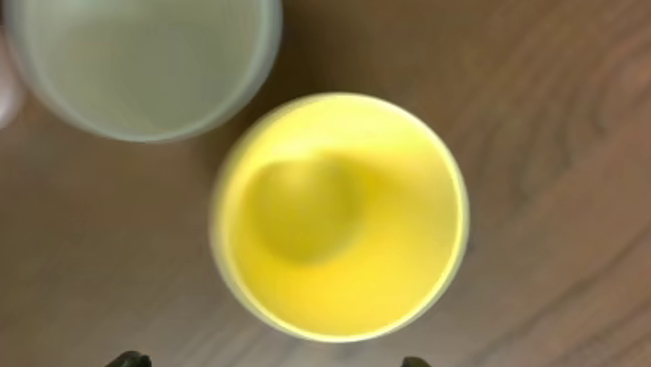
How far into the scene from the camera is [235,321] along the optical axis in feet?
0.771

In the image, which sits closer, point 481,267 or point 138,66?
point 138,66

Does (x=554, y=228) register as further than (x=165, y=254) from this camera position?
Yes

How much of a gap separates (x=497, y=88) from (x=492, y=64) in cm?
1.2

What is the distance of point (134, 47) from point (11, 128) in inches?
2.62

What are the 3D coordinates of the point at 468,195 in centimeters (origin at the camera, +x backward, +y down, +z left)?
(-25.5, 0.6, -6.7)

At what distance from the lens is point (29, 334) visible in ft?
0.718

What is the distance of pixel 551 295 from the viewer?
10.30 inches

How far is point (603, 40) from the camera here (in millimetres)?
269

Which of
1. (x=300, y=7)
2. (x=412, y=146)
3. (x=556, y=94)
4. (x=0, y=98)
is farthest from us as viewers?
(x=556, y=94)

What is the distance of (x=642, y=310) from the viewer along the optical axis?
270mm

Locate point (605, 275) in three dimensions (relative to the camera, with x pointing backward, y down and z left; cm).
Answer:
(-26.7, 4.5, -13.6)

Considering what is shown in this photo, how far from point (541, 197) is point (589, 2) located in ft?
0.317

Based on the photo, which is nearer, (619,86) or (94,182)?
(94,182)

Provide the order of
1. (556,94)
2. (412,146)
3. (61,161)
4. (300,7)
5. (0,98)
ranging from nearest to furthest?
1. (412,146)
2. (0,98)
3. (61,161)
4. (300,7)
5. (556,94)

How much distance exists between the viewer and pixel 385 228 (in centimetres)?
21.5

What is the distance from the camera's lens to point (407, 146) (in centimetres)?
17.5

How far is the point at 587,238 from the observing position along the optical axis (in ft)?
0.871

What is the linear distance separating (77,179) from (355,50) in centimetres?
14.1

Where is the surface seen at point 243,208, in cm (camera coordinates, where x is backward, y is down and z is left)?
(-23.2, 1.1, 3.7)

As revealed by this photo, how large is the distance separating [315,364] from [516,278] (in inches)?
4.15

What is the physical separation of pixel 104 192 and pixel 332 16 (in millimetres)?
133

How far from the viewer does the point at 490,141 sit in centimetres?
25.8
